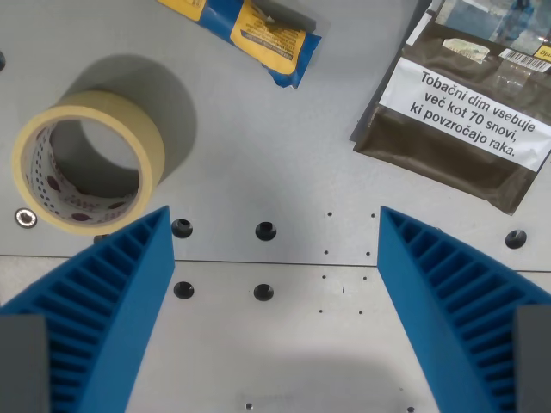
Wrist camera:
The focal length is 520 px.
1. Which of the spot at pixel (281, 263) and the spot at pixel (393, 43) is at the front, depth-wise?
The spot at pixel (393, 43)
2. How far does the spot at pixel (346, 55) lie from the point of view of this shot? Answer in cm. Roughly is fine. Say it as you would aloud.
Thirty-eight centimetres
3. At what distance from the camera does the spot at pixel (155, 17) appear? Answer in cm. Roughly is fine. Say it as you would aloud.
Thirty-seven centimetres
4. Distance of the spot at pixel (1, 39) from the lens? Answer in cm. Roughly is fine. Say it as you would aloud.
Thirty-seven centimetres
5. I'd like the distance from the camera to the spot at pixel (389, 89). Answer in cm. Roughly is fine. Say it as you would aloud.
Thirty-nine centimetres
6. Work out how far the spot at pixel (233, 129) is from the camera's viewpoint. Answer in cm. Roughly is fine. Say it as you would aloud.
Forty centimetres
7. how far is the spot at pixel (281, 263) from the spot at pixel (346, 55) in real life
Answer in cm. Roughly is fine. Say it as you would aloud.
Eighteen centimetres
